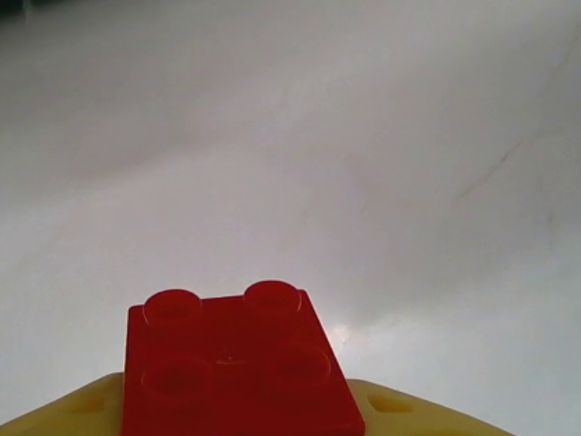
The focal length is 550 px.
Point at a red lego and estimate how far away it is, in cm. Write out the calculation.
Location: (241, 433)
Opposite edges: (123, 411), (358, 411)
Apparent size = 358 - 123 = 235 px
Physical size ≈ 2.9 cm
Depth = focal length * physical size / apparent size = 550 * 2.9 / 235 = 6.8 cm
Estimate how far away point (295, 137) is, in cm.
19.4
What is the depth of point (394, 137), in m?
0.202
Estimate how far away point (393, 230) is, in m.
0.207
